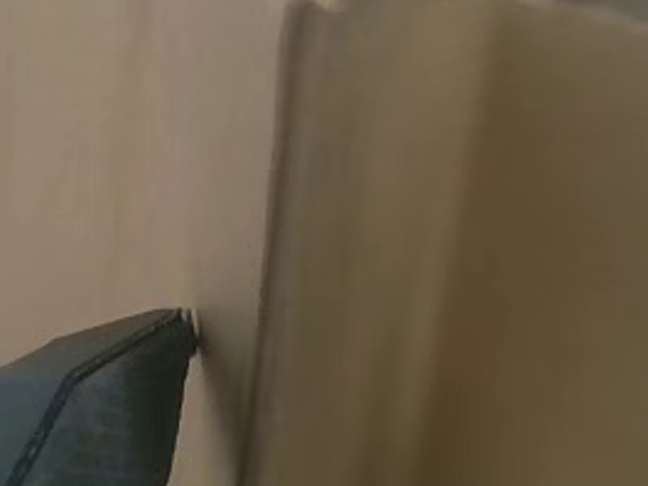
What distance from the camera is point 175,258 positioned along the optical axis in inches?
4.19

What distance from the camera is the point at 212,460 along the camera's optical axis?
0.330 feet

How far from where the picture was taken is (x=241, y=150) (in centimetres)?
8.8

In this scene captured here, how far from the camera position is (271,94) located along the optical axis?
0.269 feet

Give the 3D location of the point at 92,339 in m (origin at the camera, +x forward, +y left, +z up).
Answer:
(0.086, 0.020, -0.008)

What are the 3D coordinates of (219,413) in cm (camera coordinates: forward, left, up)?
(9.8, 1.0, -1.7)

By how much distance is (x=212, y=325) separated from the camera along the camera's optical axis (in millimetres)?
97

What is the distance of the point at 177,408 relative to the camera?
3.76 inches

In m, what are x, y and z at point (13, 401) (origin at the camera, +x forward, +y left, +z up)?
(0.074, 0.023, -0.012)

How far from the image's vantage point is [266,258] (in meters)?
0.088

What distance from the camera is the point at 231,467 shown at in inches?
3.84

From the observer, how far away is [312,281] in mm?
93
